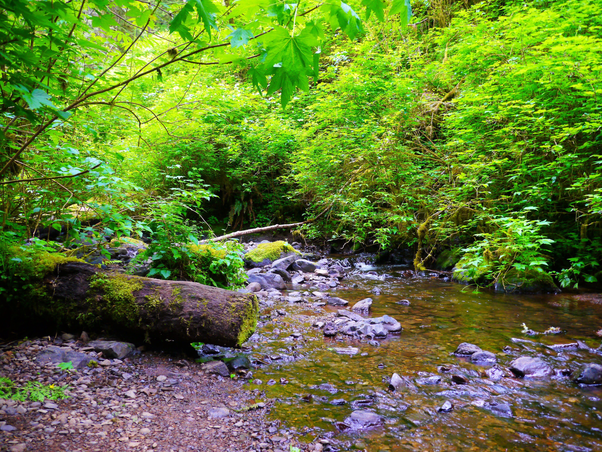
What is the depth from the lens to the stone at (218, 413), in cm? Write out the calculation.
Opposite edges: (207, 414), (229, 412)
Real span across the view ≈ 18.3 cm
Apparent span = √((229 - 207)² + (414 - 412)²) = 22 px
Focal length ≈ 320 px
Distance = focal length × real span / apparent span = 320 × 18.3 / 22 = 266.2 cm
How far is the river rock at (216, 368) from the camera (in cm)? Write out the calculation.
Opposite edges: (201, 366), (228, 371)
Real span across the view ≈ 29.0 cm
Apparent span = √((228 - 201)² + (371 - 366)²) = 27 px
Distance = focal length × real span / apparent span = 320 × 29.0 / 27 = 343.7 cm
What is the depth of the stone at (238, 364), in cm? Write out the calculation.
Opposite edges: (225, 364), (250, 361)
Real span across the view ≈ 26.8 cm
Apparent span = √((250 - 225)² + (364 - 361)²) = 25 px
Distance = focal length × real span / apparent span = 320 × 26.8 / 25 = 343.0 cm
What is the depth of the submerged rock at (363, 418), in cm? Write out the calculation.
Opposite edges: (345, 419), (382, 419)
Real span across the view ≈ 30.7 cm
Apparent span = 382 - 345 = 37 px
Distance = focal length × real span / apparent span = 320 × 30.7 / 37 = 265.5 cm
